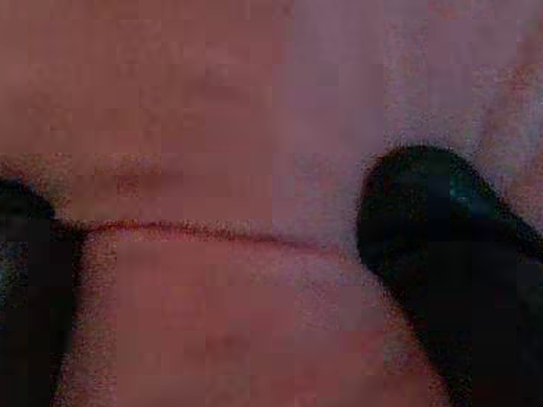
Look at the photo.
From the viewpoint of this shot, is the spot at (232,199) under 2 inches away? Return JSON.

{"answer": false}

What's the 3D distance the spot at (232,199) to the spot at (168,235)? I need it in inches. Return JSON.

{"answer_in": 0.4}

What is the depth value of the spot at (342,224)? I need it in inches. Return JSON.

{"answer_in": 3.4}

